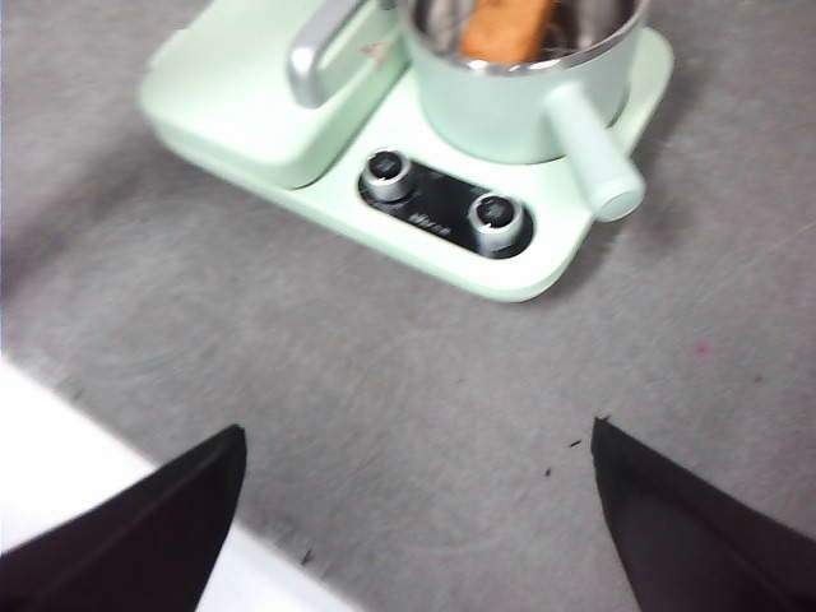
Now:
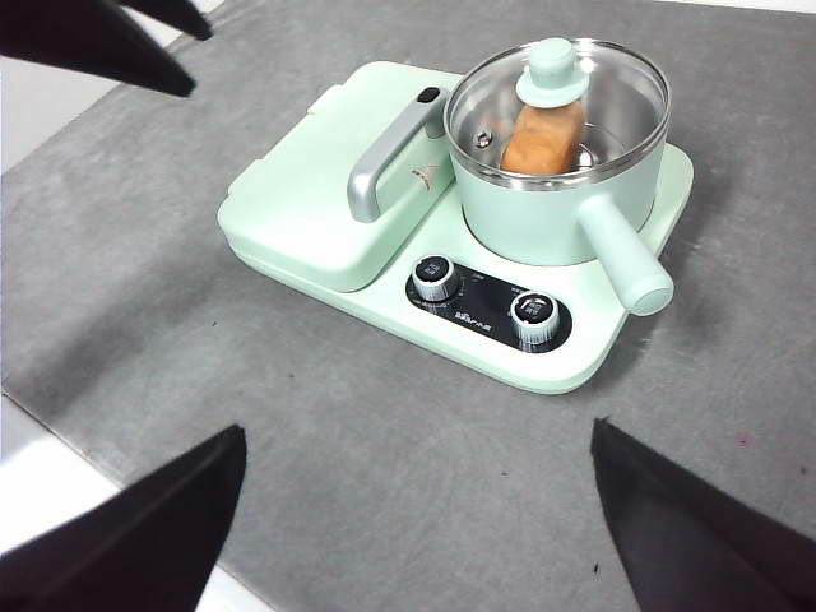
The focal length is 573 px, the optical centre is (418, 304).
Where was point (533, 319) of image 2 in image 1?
[495, 223]
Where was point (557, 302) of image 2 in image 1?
[521, 205]
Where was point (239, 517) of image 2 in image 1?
[183, 426]
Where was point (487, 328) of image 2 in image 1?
[446, 231]
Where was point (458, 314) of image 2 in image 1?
[415, 215]
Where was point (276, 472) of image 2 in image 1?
[220, 380]
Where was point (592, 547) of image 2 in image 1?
[544, 452]
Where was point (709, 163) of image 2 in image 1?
[688, 53]
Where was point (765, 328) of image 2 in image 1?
[730, 233]
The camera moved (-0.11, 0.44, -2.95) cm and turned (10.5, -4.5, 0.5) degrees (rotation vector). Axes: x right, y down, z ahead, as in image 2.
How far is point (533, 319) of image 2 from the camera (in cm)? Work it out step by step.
In image 1: (495, 223)
Lens distortion: small
Without the rotation = (495, 223) rotated by (-10.5, 4.5, -0.5) degrees = (540, 327)
Parallax in y = 327 − 319 = 8 px, too small to triangulate
Depth ≈ 39.5 cm
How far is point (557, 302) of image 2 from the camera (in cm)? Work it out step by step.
In image 1: (521, 205)
Lens distortion: small
Without the rotation = (521, 205) rotated by (-10.5, 4.5, -0.5) degrees = (566, 309)
Parallax in x = 566 − 557 = 9 px, too small to triangulate
Depth ≈ 41.2 cm
